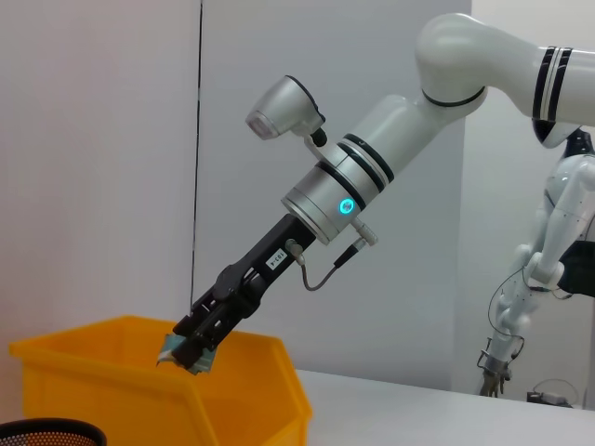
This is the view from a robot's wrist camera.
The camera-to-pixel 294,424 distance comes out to 19 inches.
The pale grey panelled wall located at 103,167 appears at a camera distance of 26 inches.
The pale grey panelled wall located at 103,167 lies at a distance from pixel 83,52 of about 5 inches.
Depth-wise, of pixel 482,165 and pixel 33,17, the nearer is pixel 33,17.
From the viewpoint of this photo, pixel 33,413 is 18 inches away.
